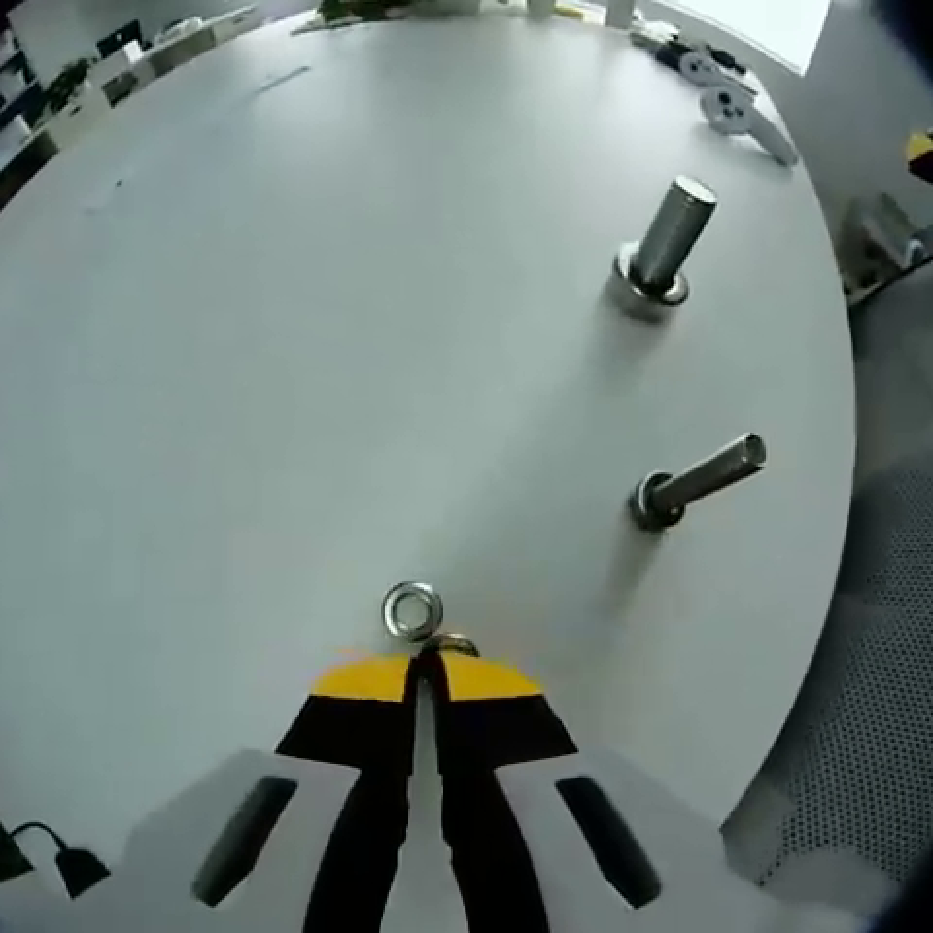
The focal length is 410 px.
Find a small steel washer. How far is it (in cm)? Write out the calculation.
Pixel: (407, 591)
Opposite edges: (381, 612), (442, 612)
Size in pixels = 442 − 381 = 61 px
Actual size ≈ 2.0 cm
Depth = focal length × actual size / size in pixels = 410 × 2.0 / 61 = 13.4 cm
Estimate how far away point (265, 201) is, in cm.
19.3
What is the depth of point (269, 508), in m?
0.141
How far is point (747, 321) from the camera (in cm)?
15.4
